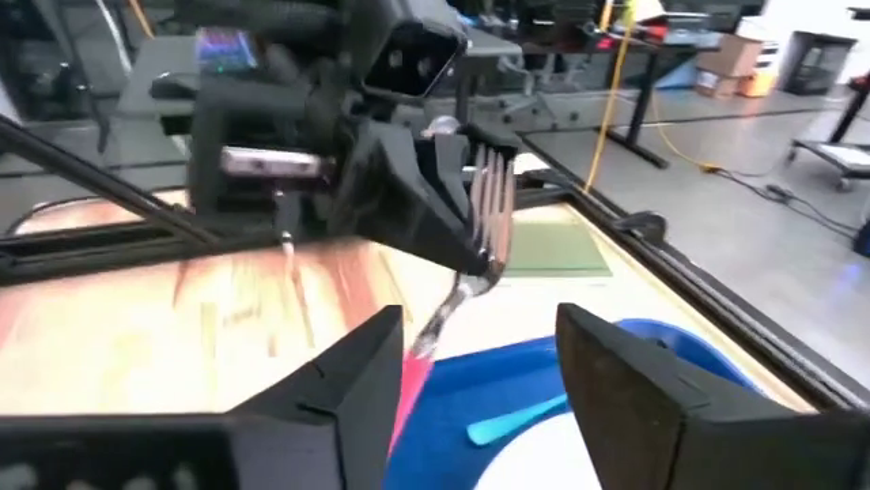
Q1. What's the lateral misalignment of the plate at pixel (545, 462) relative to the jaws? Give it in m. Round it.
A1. Right: 0.06 m

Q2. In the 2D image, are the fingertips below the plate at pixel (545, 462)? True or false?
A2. False

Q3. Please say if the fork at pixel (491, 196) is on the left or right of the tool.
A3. Right

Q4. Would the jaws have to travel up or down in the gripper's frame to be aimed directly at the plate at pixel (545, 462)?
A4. Down

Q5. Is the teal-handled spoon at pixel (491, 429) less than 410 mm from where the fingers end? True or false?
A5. True

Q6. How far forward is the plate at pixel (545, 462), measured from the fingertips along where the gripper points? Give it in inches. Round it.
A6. About 6 in

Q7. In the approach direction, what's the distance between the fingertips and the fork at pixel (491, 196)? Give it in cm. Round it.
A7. About 11 cm

